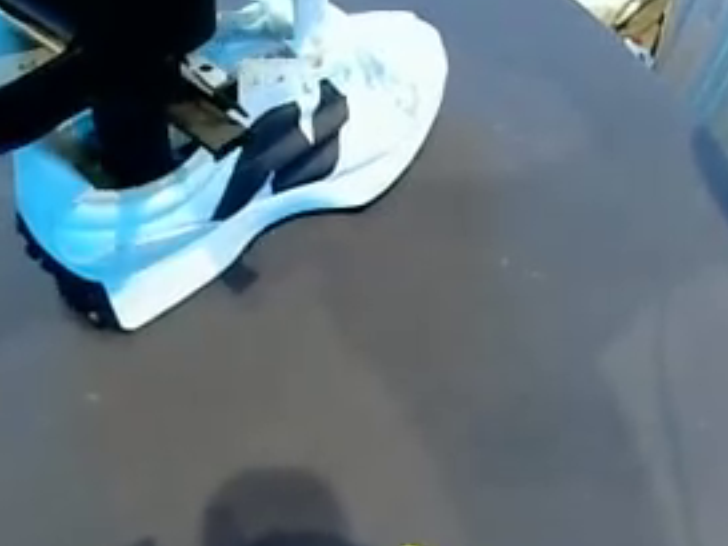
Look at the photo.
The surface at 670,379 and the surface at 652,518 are 86 millimetres apart.
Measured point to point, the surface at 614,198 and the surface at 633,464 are 183 millimetres apart.
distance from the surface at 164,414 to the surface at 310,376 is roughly 79 millimetres
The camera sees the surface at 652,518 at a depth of 274 millimetres.
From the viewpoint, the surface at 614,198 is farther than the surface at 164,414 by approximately 111 millimetres.
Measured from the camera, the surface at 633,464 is 288 millimetres away.
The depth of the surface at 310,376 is 289 millimetres.
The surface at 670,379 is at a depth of 317 millimetres.
